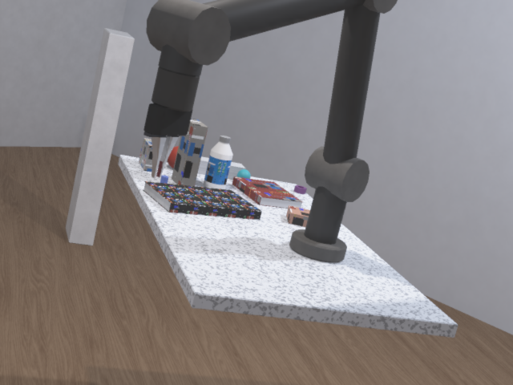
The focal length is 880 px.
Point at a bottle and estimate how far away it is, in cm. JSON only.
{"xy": [219, 164], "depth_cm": 236.9}
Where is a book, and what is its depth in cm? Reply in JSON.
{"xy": [266, 192], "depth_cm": 238.7}
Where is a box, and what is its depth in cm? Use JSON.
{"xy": [146, 155], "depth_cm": 240.3}
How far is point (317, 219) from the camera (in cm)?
197.0
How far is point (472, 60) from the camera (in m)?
4.65
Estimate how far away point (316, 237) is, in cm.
197.6
